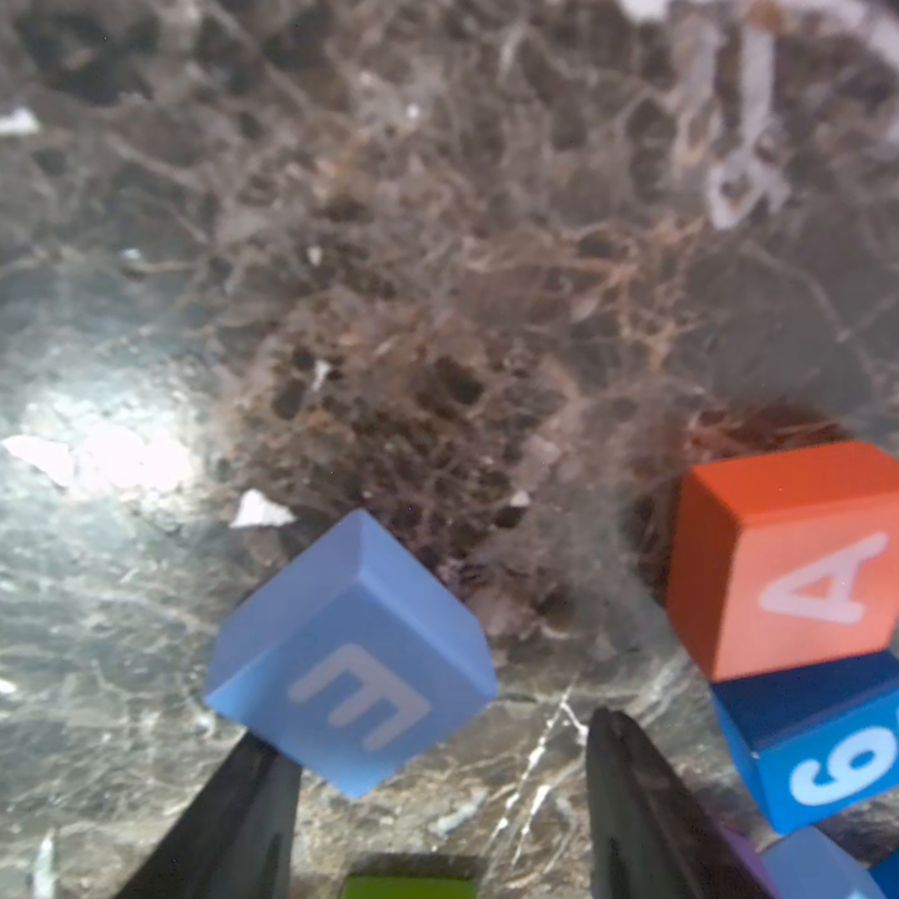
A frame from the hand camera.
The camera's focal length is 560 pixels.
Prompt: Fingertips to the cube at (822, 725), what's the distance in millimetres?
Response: Something like 65mm.

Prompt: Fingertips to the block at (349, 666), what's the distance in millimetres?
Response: Something like 33mm.

